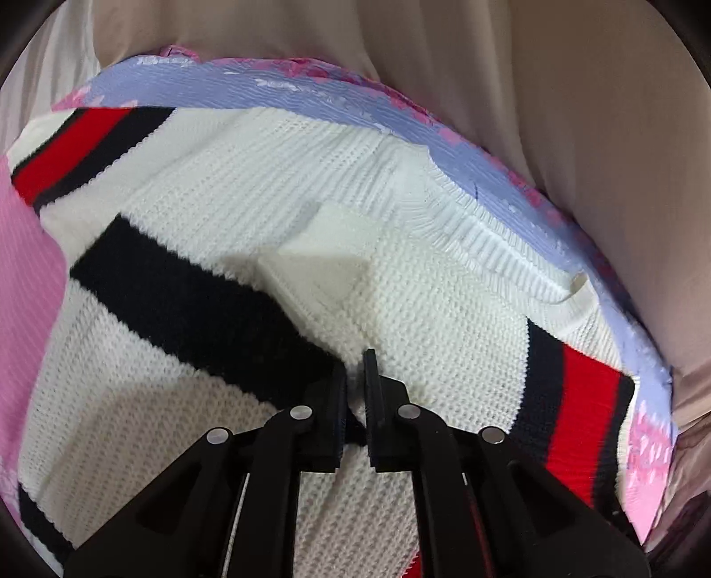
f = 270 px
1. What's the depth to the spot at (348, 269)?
13.6 cm
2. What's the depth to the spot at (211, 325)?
11.1 cm
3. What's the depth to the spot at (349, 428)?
10.9 cm
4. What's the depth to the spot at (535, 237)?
24.0 cm
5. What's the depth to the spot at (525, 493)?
4.8 cm
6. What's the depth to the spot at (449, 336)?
13.6 cm
